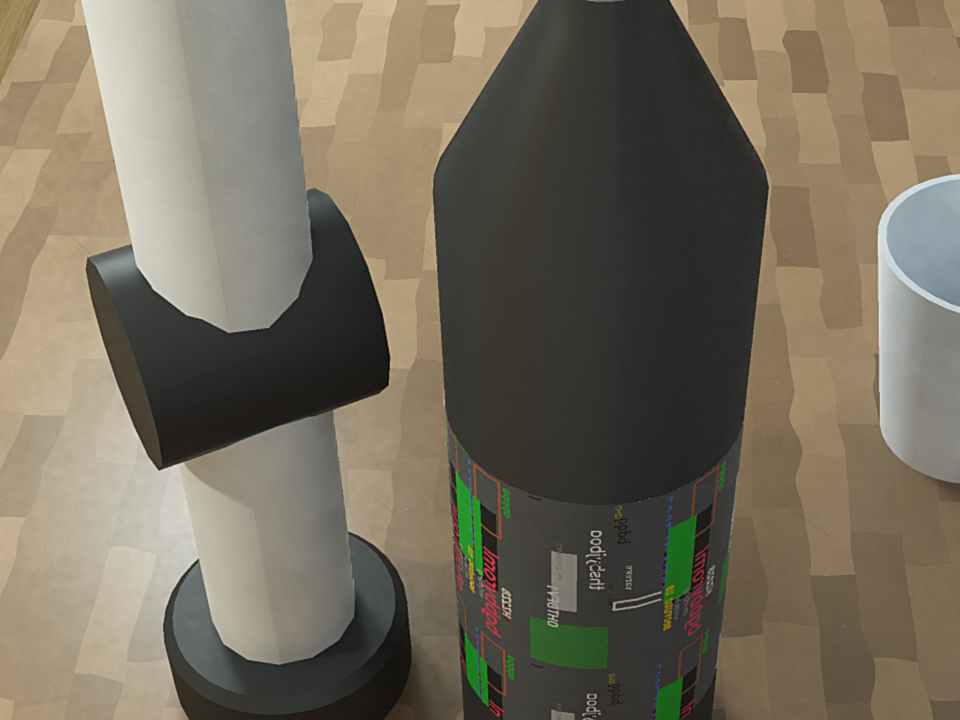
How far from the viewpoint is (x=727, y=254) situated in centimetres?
42.0

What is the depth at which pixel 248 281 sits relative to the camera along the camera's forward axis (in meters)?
0.463

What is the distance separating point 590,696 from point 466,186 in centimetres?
18.1

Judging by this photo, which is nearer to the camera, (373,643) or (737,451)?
(737,451)

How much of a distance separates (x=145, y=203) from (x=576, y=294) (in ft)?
0.393

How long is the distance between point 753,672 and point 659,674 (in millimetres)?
99

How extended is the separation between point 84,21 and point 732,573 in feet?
1.709

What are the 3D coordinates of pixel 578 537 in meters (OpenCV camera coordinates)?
(0.028, 0.050, 0.475)

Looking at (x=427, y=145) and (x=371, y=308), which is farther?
(x=427, y=145)

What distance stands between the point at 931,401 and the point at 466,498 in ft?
0.768

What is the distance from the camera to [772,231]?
798mm

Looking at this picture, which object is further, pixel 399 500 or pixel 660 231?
pixel 399 500

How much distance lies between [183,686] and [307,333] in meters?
0.166

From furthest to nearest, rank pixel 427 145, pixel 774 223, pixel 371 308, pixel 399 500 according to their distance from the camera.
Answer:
pixel 427 145, pixel 774 223, pixel 399 500, pixel 371 308

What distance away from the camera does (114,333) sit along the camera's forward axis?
1.609ft

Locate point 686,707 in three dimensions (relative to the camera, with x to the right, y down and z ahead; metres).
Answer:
(0.067, 0.112, 0.548)

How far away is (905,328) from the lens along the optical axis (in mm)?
633

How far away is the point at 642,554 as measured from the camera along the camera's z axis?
0.481 meters

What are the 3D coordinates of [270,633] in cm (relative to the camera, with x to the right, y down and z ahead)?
(-7.0, 9.1, 56.6)

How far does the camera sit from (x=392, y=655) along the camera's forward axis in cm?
58.4

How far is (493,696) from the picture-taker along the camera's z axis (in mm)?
548

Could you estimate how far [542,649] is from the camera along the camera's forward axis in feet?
1.685

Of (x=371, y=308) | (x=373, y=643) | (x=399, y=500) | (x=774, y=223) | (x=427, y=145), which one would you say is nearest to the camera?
(x=371, y=308)
